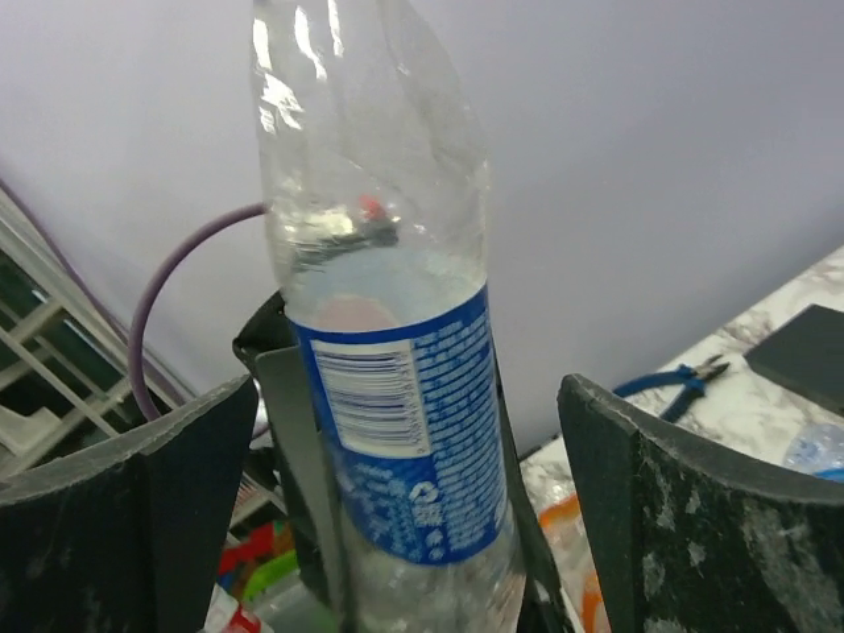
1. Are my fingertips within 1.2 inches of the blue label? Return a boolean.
True
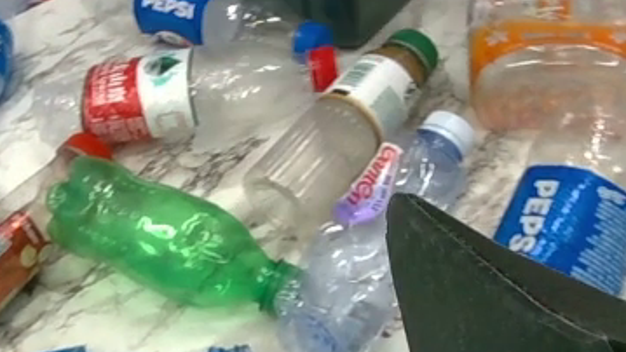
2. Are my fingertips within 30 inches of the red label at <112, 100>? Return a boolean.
True
